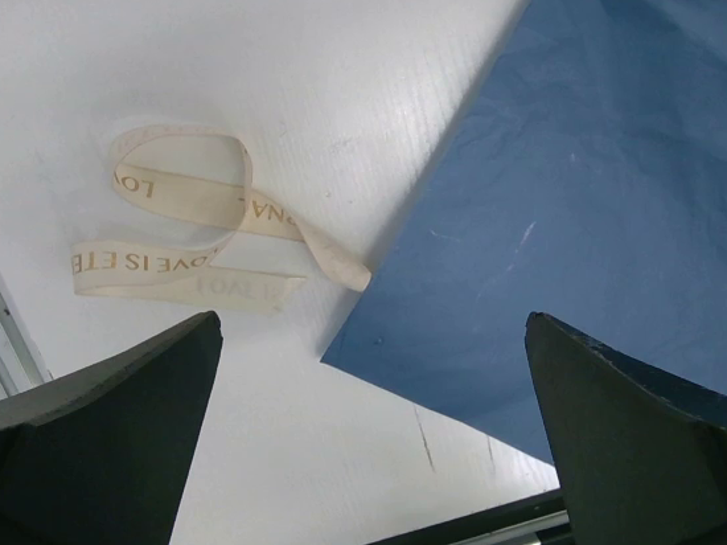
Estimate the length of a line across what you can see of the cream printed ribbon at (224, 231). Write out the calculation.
True size ≈ 9.7 cm
Edge pixels: (217, 307), (234, 137)
Size in the image = sqrt((234 - 217)^2 + (307 - 137)^2) = 171 px
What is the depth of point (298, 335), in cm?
31.1
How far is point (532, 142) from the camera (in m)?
0.289
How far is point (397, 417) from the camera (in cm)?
33.0
